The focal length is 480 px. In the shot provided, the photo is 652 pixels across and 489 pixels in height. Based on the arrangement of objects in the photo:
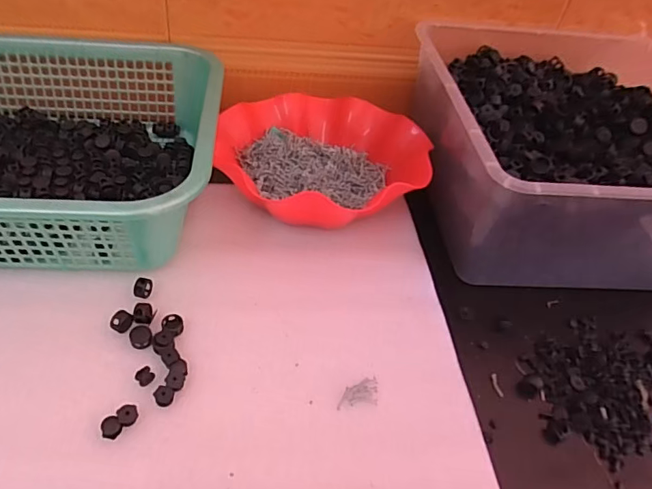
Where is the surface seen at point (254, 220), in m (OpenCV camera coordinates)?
(-0.073, -0.024, 0.485)

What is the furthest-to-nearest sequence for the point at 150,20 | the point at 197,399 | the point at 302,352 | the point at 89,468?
1. the point at 150,20
2. the point at 302,352
3. the point at 197,399
4. the point at 89,468

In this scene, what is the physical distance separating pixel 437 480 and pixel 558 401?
0.445ft

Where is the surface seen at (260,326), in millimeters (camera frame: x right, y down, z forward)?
(-55, 69, 403)

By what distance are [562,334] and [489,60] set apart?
0.31 meters

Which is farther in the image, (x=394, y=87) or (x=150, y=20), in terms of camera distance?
(x=394, y=87)

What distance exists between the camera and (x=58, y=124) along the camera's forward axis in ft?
1.79

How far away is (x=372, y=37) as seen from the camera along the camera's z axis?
58.4 centimetres

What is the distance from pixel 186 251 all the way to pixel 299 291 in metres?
0.11

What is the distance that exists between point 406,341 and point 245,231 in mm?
185

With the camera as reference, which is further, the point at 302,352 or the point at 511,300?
the point at 511,300

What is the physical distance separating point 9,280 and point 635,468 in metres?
0.52

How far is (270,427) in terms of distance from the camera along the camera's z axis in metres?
0.35

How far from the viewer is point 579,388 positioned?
41.1cm

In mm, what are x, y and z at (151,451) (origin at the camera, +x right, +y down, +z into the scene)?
(-119, 142, 322)

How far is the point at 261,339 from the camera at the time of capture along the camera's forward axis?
0.40m

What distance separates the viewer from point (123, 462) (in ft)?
1.03

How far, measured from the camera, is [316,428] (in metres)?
0.35

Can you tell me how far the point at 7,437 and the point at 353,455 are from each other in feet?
0.79

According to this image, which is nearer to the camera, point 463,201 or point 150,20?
point 463,201

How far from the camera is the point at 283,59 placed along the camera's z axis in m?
0.59

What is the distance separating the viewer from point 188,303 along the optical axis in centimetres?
40.4

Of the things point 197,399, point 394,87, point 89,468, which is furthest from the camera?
point 394,87
